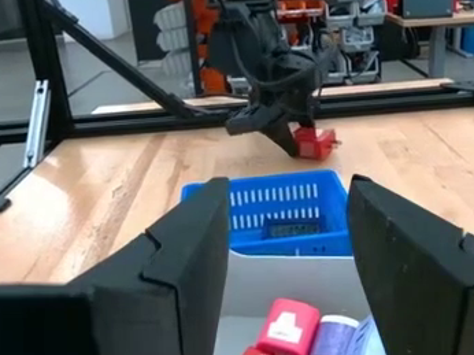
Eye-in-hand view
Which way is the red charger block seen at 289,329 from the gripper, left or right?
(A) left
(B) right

B

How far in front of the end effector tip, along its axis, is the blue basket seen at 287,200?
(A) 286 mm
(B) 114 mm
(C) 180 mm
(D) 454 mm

A

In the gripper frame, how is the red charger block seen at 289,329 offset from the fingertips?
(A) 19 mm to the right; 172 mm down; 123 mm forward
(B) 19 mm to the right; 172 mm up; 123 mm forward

A

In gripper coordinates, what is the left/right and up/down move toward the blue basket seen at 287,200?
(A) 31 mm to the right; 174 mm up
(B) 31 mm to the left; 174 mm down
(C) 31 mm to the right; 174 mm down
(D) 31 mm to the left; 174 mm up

C

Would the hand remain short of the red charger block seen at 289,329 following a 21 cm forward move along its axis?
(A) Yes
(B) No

B

